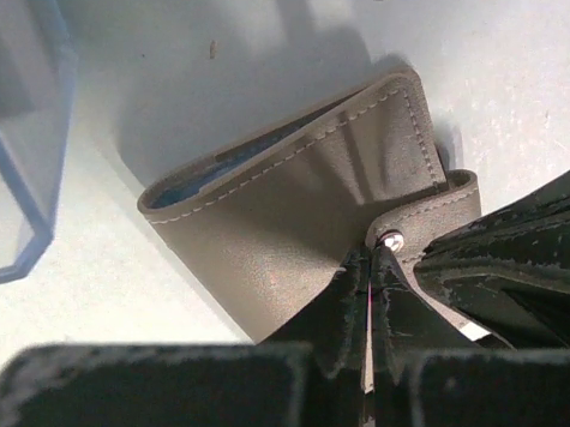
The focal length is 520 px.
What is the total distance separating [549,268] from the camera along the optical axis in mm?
78

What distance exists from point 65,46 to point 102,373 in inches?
3.85

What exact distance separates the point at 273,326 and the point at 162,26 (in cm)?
8.8

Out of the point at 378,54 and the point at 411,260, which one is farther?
the point at 411,260

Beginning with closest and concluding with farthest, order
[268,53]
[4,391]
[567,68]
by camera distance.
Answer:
1. [4,391]
2. [268,53]
3. [567,68]

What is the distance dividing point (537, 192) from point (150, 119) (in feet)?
0.296

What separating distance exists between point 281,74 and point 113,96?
3.9 cm

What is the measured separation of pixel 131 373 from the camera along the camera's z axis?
36 mm

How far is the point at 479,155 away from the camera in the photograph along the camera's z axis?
6.26 inches

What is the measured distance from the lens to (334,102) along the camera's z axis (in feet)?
0.443

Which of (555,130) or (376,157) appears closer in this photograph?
(376,157)

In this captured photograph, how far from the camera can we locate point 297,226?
140mm

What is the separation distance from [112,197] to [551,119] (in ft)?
0.438

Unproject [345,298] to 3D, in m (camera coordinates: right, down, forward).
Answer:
(0.012, 0.017, 0.103)

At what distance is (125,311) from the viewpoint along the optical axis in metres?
0.163

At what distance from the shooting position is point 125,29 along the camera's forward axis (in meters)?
0.116

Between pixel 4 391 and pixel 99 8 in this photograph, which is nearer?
pixel 4 391

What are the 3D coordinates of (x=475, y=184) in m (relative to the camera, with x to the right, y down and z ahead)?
(0.058, -0.009, 0.149)

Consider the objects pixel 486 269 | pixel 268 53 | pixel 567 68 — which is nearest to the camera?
pixel 486 269

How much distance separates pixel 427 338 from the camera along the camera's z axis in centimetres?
8.1

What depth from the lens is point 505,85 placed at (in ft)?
0.476

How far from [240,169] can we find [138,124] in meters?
0.026

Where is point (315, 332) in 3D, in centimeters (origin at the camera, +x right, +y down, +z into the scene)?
(0.5, 2.0, 8.7)
